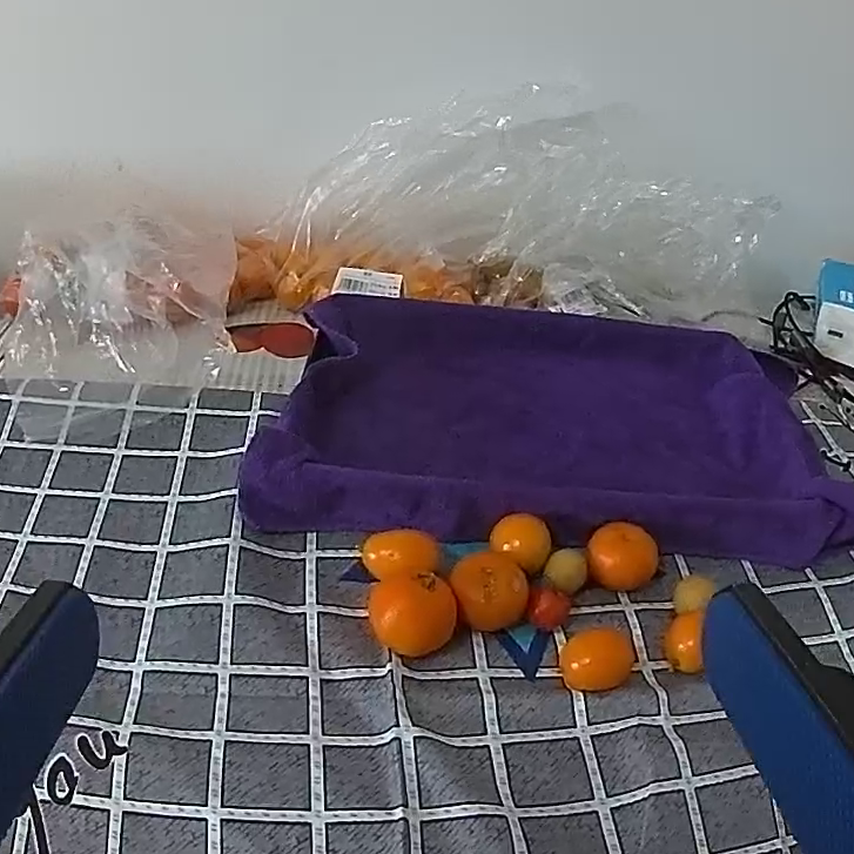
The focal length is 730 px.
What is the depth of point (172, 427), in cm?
45.6
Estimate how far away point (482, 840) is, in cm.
24.6
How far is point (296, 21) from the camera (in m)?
0.578
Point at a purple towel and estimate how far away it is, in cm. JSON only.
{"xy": [429, 416], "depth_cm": 48.7}
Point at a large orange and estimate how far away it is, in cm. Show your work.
Pixel: (410, 612)
Edges: (369, 618), (457, 612)
Size in the image = √((457 − 369)² + (618 − 612)²) = 88 px
Real size ≈ 4.1 cm
Depth = focal length × real size ÷ size in the image = 730 × 4.1 ÷ 88 = 34.0 cm
